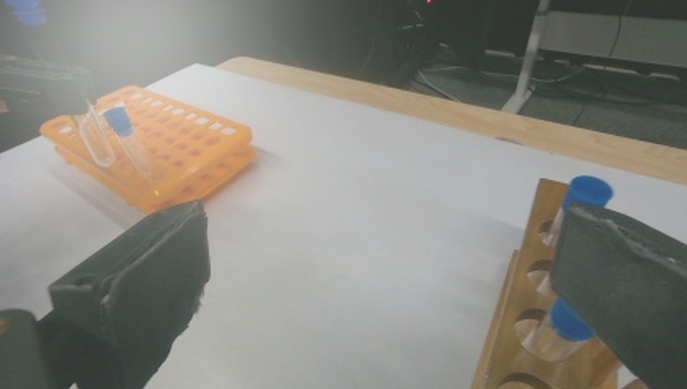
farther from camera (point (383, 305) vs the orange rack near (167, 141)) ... the orange rack near (167, 141)
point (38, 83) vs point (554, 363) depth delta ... 64 mm
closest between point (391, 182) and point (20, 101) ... point (20, 101)
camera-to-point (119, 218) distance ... 348 mm
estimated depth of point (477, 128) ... 442 mm
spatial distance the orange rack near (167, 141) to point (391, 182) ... 236 mm
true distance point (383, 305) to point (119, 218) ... 275 mm
